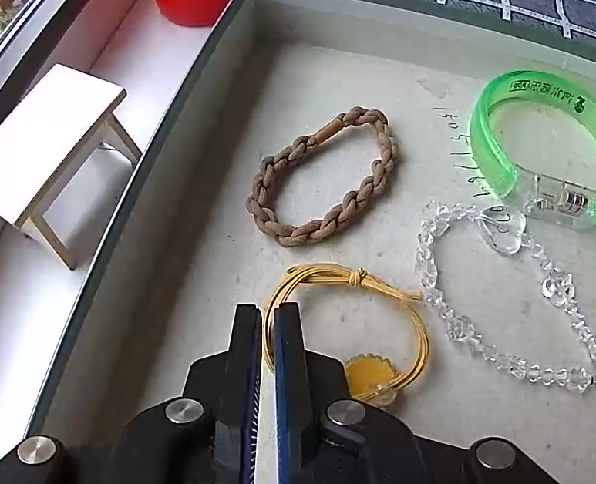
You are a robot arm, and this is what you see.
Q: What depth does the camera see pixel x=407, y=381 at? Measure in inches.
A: 5 in
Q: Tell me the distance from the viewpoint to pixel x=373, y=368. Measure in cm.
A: 14 cm
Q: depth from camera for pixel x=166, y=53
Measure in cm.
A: 100 cm
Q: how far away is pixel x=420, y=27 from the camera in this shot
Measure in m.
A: 0.19 m
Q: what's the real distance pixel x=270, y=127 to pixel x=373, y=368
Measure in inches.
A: 4 in
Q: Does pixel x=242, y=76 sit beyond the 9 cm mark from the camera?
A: yes
